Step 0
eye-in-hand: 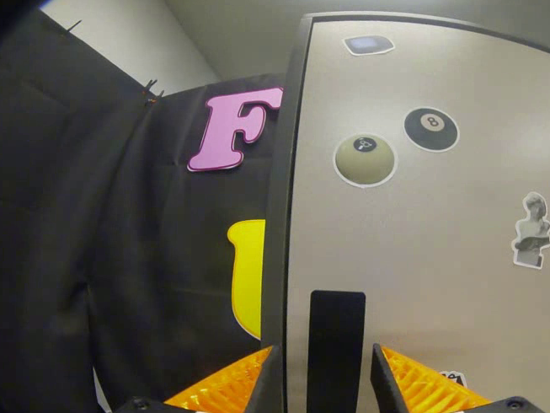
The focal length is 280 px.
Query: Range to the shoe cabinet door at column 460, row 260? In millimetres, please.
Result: 146
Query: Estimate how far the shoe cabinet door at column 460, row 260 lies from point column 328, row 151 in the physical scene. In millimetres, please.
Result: 129
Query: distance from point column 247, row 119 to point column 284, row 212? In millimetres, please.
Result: 705
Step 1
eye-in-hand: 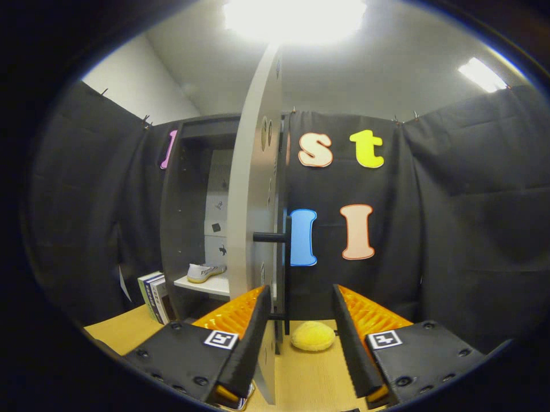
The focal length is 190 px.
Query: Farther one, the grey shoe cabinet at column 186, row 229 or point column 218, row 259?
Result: point column 218, row 259
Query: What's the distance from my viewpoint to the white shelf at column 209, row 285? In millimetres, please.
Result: 523
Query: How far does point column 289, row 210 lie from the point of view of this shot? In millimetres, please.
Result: 900
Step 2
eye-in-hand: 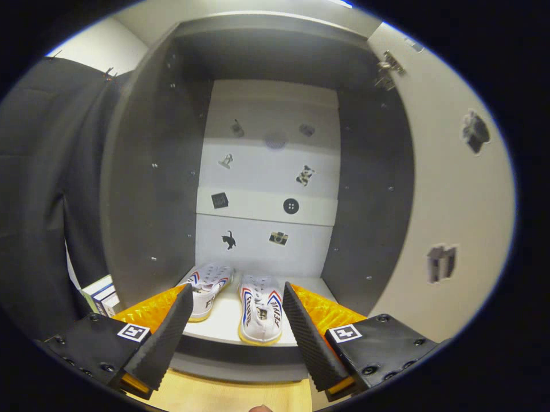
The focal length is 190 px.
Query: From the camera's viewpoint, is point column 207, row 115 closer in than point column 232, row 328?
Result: no
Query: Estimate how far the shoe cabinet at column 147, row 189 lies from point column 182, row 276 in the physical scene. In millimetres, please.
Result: 240
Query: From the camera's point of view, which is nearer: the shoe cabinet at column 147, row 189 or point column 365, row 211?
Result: shoe cabinet at column 147, row 189
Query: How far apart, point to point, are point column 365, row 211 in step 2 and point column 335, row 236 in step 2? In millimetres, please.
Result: 138
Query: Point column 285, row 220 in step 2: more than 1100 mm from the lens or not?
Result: no
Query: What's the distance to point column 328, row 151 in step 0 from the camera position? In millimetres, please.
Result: 199
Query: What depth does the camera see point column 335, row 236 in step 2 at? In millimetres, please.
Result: 430
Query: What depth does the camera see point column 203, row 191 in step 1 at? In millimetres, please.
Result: 766
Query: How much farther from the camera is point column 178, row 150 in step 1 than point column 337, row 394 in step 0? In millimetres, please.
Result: 416
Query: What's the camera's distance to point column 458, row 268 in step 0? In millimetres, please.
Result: 145
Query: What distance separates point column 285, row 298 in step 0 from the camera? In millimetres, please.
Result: 165
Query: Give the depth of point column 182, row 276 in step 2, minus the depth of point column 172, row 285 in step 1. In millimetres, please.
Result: -156
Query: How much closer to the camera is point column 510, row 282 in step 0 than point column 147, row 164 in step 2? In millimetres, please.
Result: 71
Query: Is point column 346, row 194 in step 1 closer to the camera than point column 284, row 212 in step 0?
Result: no
